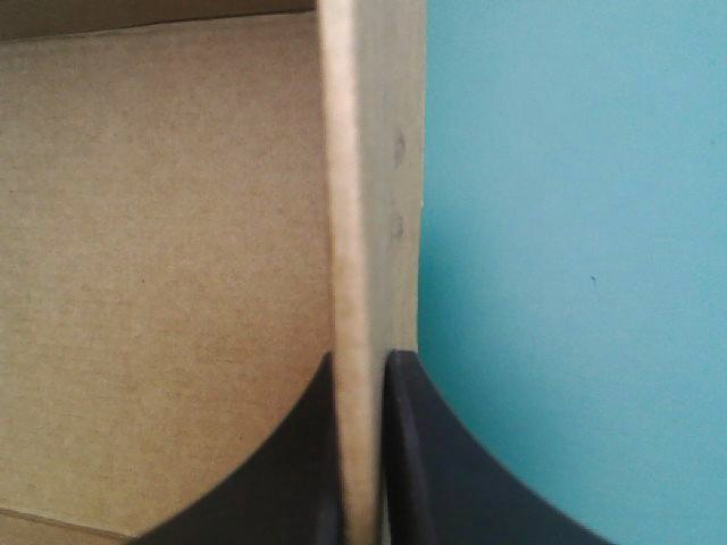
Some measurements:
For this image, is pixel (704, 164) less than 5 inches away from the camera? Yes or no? No.
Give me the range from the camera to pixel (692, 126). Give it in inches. 10.8 inches.
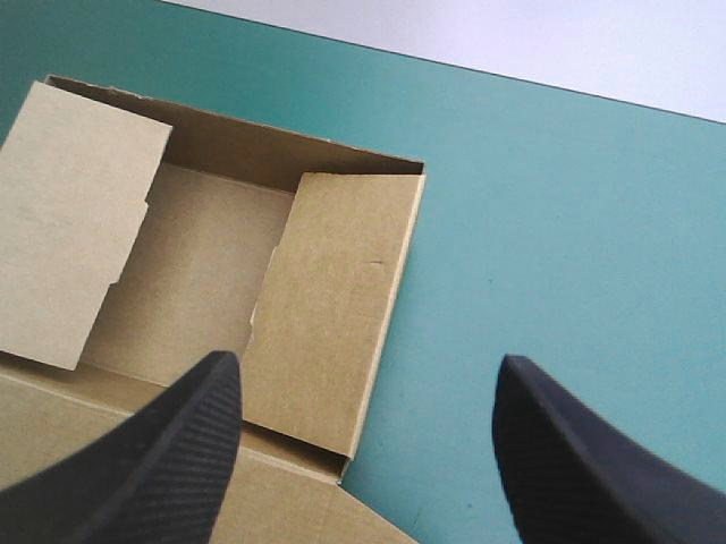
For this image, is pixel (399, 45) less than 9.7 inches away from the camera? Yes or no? No.
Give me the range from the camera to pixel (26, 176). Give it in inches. 14.2 inches.
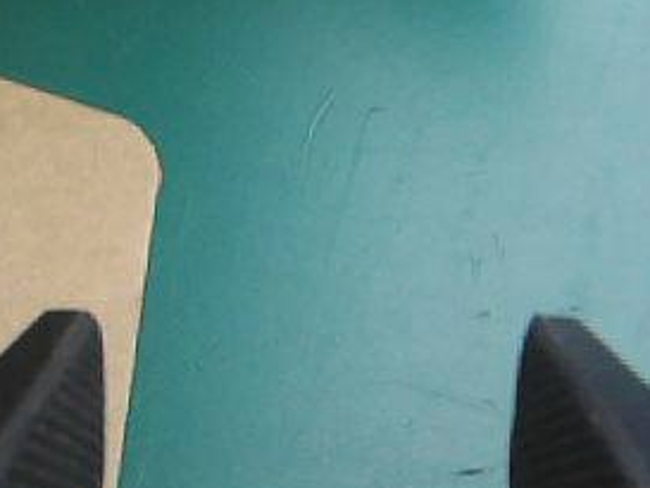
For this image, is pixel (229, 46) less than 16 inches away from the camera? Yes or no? Yes.
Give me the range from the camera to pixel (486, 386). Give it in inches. 10.4 inches.
